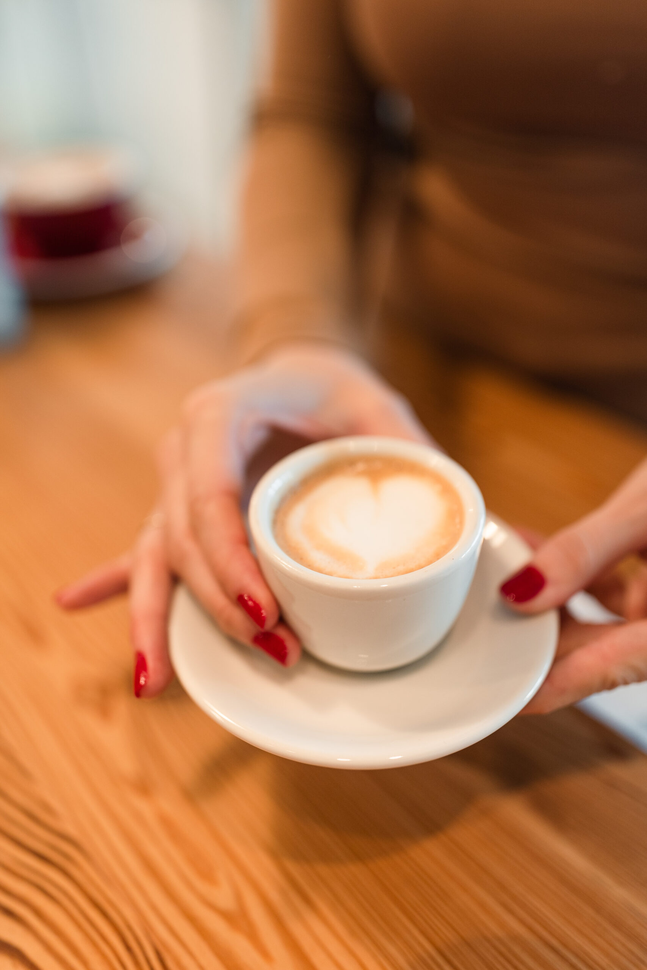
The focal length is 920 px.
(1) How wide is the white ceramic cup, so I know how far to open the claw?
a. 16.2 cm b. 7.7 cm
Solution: b
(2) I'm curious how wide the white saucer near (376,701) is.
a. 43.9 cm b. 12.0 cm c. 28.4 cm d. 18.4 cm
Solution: b
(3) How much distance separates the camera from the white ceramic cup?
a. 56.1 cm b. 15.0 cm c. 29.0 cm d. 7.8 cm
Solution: c
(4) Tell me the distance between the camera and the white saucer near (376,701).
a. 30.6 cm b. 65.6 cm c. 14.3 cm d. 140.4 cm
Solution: a
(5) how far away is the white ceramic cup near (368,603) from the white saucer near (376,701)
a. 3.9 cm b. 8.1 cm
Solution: a
